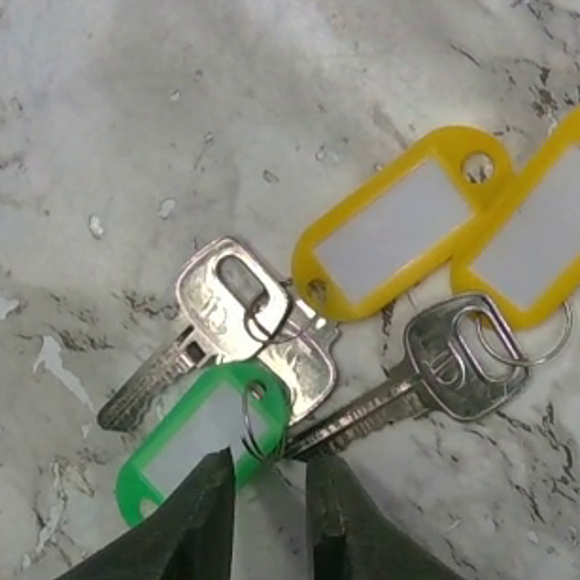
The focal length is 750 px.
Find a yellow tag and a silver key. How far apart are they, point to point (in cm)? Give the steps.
Yellow tag: at (403, 221), depth: about 14.6 cm
Silver key: at (441, 373), depth: about 15.0 cm
Gap in the image plane: about 3.1 cm
Depth gap = 15.0 - 14.6 = 0.4 cm
Distance = sqrt(gap in the image plane^2 + depth gap^2) = sqrt(3.1^2 + 0.4^2) = 3.1 cm
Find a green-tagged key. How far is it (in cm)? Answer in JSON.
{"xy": [235, 392], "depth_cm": 15.8}
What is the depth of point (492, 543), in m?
0.152
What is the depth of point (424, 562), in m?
0.091
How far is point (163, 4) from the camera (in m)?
0.157
